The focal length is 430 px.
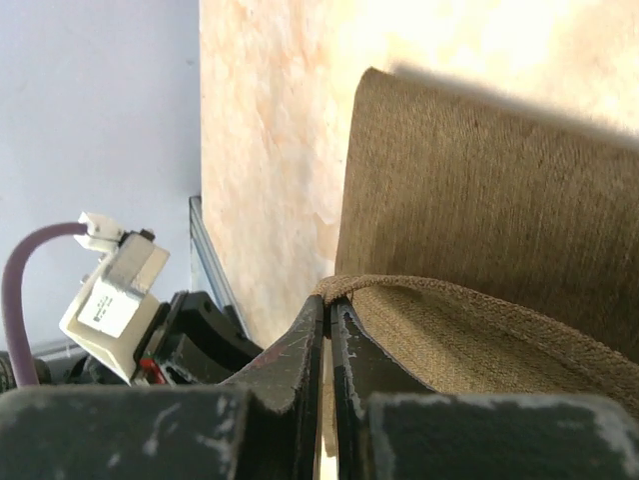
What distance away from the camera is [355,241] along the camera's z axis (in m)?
0.209

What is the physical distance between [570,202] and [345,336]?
7.2cm

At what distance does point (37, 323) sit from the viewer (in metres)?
0.716

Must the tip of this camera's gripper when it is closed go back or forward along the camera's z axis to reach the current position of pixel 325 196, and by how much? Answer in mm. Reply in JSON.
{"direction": "forward", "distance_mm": 122}

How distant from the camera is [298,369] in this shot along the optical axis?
0.272 feet

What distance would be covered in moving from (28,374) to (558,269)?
228mm

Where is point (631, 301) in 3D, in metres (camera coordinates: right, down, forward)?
(0.080, 0.016, 0.106)

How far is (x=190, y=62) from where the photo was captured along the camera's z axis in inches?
21.48

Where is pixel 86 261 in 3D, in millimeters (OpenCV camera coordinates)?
(-359, 33, 681)

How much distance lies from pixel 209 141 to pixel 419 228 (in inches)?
15.77

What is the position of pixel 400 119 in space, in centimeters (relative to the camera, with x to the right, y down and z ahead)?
(3.2, -4.7, 16.9)

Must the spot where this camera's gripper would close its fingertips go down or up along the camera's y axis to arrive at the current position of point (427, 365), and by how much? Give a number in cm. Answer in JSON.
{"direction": "down", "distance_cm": 2.2}

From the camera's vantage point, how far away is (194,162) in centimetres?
64.6

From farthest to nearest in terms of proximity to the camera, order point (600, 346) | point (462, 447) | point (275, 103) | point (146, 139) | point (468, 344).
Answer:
point (146, 139)
point (275, 103)
point (468, 344)
point (600, 346)
point (462, 447)

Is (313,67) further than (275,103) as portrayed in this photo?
No

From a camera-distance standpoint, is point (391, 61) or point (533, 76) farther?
point (391, 61)

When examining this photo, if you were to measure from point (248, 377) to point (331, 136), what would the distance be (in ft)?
0.628

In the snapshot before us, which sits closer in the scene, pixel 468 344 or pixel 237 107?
pixel 468 344

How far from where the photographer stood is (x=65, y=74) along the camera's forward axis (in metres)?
0.502

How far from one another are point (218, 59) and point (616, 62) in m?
0.389

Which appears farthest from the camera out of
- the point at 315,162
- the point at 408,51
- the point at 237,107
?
the point at 237,107

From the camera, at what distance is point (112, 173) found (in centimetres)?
60.4

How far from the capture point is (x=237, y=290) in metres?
0.528

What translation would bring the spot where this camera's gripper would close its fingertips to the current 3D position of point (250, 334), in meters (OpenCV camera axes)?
(-0.084, 0.088, 0.357)

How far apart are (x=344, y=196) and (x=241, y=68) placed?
21.9 cm

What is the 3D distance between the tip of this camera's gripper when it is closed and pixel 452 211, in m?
0.055

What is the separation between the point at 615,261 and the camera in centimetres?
10.7
